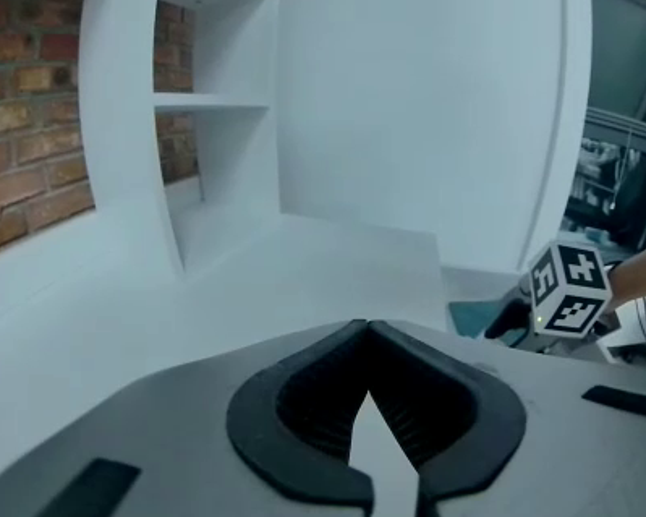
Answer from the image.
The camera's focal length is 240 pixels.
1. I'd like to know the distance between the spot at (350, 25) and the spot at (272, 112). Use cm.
40.1
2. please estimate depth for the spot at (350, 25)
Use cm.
49.3
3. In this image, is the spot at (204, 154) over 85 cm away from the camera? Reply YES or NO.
NO
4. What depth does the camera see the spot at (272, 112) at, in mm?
443
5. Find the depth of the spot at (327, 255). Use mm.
432
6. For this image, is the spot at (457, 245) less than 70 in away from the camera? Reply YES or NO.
YES
